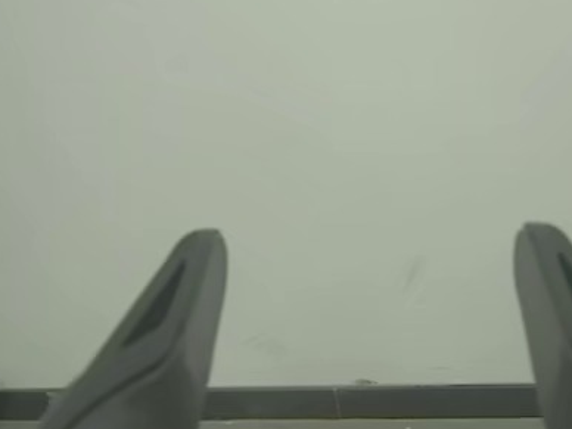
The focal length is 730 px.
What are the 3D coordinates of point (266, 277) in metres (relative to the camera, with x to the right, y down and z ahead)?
(-0.021, 0.073, 0.834)

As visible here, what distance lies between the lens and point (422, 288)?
2.609 ft

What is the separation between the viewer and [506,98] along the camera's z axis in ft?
2.244

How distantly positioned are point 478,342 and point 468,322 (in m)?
0.031

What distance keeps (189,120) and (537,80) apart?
34.5 cm

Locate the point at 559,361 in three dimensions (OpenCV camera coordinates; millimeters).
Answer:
(33, 18, 84)

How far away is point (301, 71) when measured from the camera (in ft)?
2.359

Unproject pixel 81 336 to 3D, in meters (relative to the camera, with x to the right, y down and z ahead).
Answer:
(-0.257, 0.156, 0.933)

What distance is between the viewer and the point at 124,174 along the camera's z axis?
816mm

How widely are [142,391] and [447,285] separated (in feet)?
2.396

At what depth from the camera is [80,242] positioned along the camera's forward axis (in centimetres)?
86.8

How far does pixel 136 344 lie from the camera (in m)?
0.092

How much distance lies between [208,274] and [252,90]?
0.647 meters

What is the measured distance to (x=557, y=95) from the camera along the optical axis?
0.671 metres

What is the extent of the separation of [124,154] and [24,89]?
12.1 centimetres

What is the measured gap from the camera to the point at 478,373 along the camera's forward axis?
831 mm

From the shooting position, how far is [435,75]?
691mm
